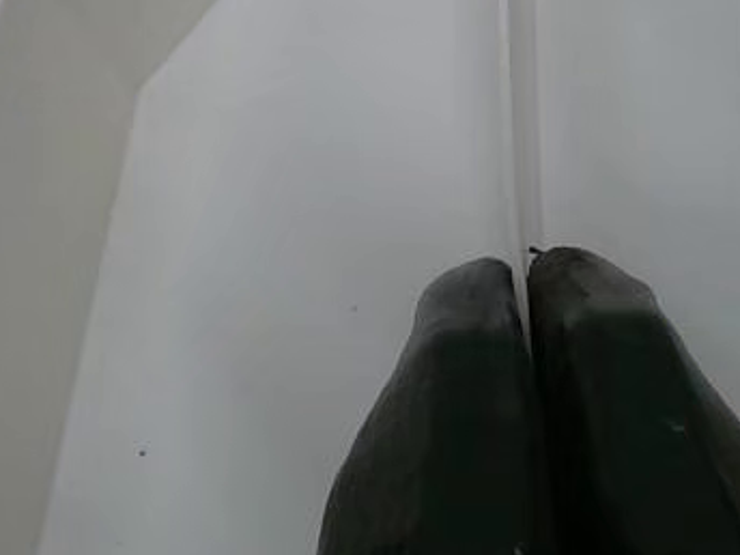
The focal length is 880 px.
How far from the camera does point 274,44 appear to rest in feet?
0.524

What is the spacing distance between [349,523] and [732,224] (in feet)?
0.249

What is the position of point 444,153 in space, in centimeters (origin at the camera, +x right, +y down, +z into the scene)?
(1.2, -2.0, 13.7)

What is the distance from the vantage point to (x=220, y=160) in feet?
0.499

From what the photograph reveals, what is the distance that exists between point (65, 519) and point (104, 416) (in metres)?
0.015

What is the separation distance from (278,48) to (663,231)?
0.079 meters

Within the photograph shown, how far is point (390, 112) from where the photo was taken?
145 mm

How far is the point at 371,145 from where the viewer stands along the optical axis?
0.143m

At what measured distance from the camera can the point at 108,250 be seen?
151mm

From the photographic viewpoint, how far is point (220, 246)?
0.144 meters

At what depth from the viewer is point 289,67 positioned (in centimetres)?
15.6

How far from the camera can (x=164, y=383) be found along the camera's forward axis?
5.37 inches

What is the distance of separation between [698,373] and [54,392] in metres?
0.103

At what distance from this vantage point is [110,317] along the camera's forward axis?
0.145 meters

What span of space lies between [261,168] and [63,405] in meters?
0.048

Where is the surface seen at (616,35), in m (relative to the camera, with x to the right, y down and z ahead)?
(0.040, -0.039, 0.136)

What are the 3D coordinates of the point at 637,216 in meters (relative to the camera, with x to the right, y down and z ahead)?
(0.038, -0.009, 0.120)

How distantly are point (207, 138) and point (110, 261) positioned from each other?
0.027m
